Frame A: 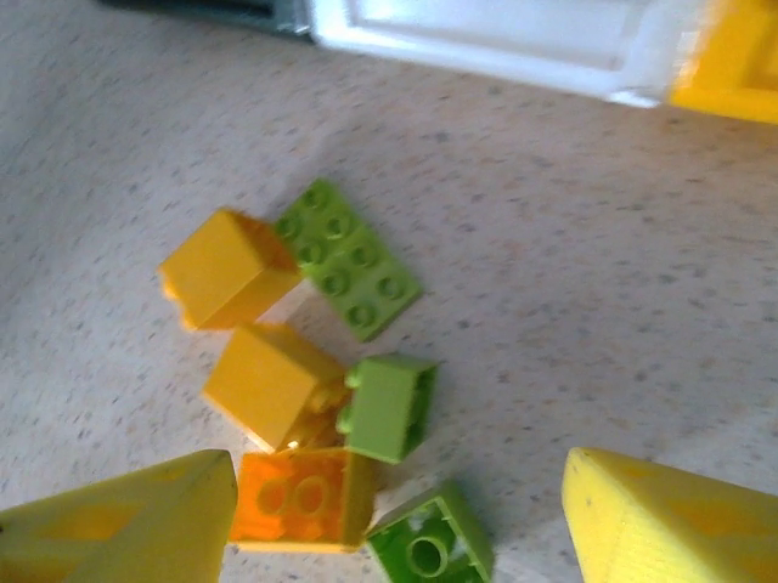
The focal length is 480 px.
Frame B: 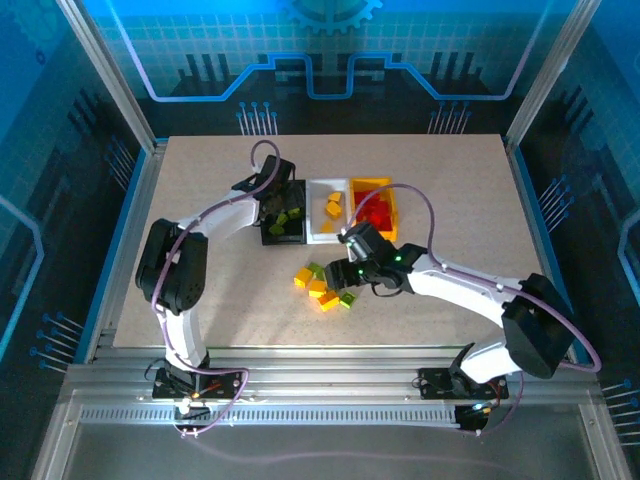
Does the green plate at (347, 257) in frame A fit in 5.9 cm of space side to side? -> yes
